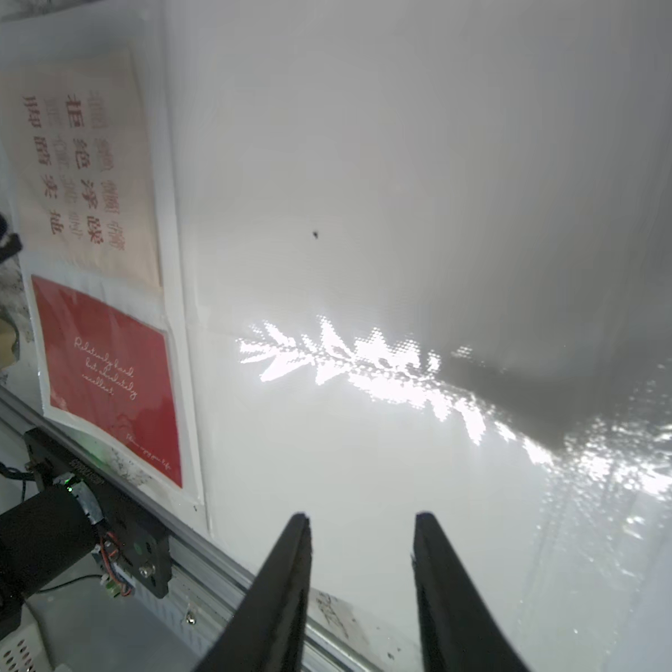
[request] What is the remaining forward travel for the fingers to reach the photo album near (x=422, y=175)?
A: 5.4 cm B: 8.1 cm C: 12.1 cm D: 18.1 cm
[reply] A
[request] left shift needed to align gripper with the photo album near (x=422, y=175)?
A: Yes B: No
[reply] B
[request] From the hand camera, give the photo album near (x=422, y=175)'s vertical offset from the gripper centerline.
A: up by 7.5 cm B: down by 7.5 cm
[reply] A
